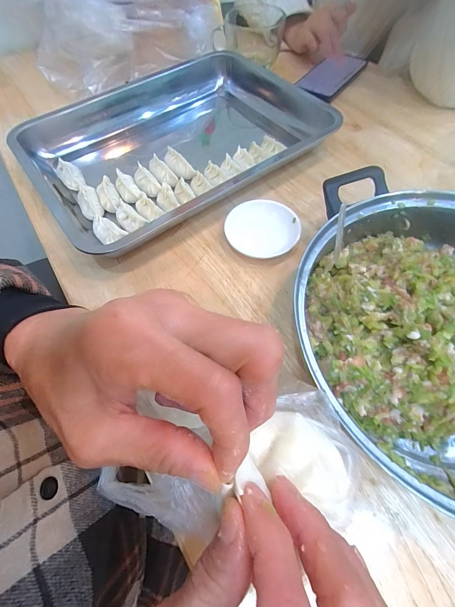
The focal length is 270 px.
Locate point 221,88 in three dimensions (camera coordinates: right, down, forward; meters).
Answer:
(-0.010, -0.385, 0.485)

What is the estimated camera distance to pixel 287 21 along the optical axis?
0.513m

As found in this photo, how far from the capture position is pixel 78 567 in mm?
193

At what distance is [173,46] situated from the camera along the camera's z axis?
1.511ft

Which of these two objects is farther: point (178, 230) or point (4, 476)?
point (178, 230)

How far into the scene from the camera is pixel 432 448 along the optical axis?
0.225 m

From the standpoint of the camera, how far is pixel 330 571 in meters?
0.096

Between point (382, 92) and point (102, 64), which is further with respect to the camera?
point (382, 92)

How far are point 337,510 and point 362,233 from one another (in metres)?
0.258

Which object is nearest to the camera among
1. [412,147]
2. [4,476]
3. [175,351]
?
[175,351]

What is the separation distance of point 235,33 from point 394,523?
70.8 centimetres

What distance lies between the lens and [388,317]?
218 mm

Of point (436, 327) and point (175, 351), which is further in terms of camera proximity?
point (436, 327)

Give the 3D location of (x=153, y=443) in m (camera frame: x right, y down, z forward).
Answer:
(-0.032, 0.060, 0.116)

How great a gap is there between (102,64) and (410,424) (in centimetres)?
63.5

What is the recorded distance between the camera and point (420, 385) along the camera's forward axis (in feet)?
0.662

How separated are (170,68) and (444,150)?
44.8 cm

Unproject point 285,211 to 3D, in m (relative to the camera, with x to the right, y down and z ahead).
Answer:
(0.069, -0.110, 0.324)

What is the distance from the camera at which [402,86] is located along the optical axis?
1.650ft

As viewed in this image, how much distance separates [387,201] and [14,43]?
682mm

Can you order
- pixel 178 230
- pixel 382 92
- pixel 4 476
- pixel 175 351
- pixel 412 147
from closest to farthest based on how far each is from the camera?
pixel 175 351
pixel 4 476
pixel 178 230
pixel 412 147
pixel 382 92

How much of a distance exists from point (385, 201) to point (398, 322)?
130mm

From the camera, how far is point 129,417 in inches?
4.65
